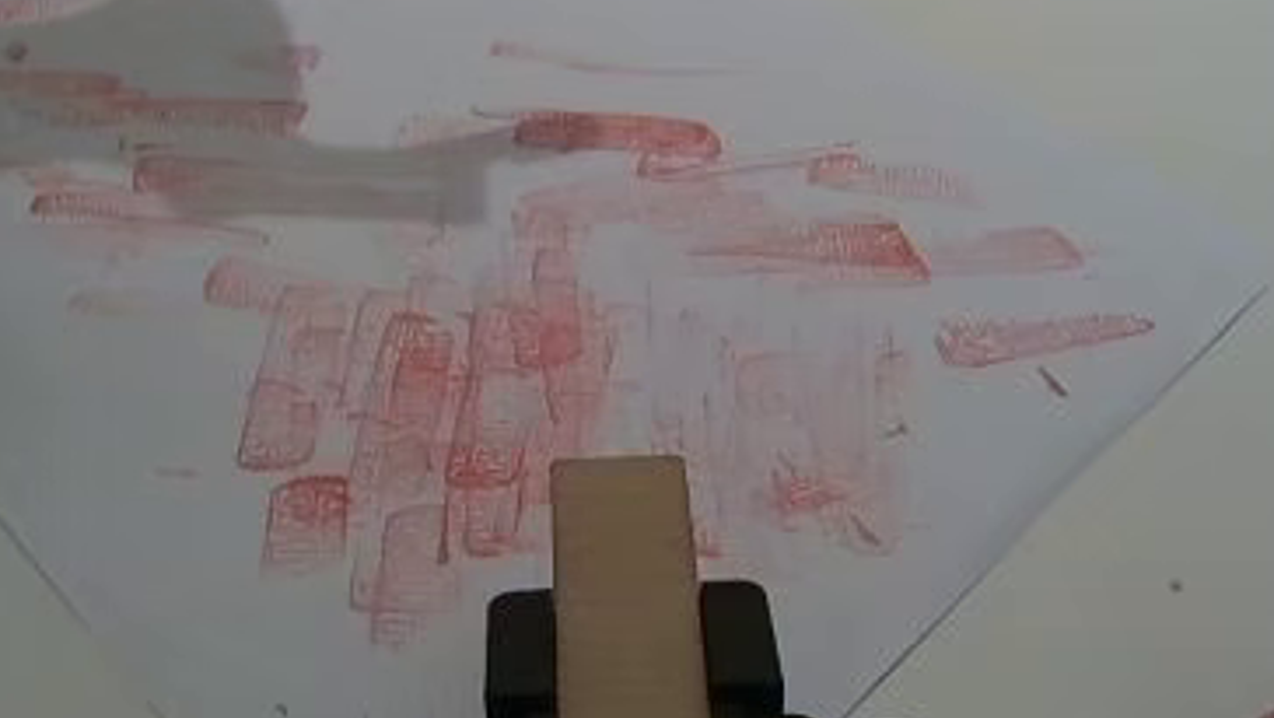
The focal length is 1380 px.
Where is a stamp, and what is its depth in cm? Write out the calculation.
Location: (621, 569)
Edge pixels: (553, 681), (703, 674)
Span in the image = √((703 − 553)² + (681 − 674)²) = 150 px
Physical span ≈ 1.7 cm
Distance from the camera = focal length × physical span ÷ span in the image = 1380 × 1.7 ÷ 150 = 15.6 cm
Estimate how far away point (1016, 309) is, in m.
0.248
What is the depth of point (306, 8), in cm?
30.3
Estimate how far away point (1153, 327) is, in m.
0.247
